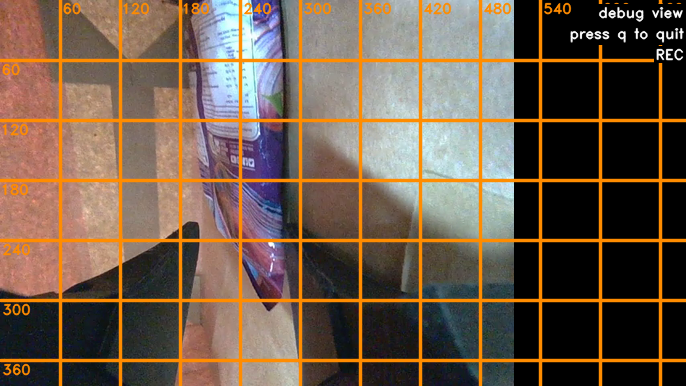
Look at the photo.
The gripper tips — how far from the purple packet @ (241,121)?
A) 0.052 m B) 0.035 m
A
